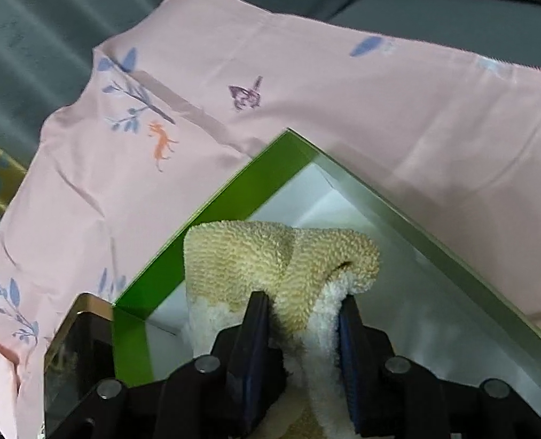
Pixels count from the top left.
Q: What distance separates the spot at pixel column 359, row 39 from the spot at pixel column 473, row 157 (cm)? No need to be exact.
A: approximately 25 centimetres
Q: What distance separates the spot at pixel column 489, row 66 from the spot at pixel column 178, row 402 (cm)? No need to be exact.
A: approximately 34 centimetres
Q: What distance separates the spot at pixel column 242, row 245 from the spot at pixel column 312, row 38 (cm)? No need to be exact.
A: approximately 38 centimetres
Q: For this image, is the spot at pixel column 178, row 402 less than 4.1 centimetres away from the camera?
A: no
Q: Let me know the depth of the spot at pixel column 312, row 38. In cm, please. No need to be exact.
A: approximately 40 centimetres
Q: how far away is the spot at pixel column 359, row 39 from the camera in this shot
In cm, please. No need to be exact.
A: approximately 36 centimetres
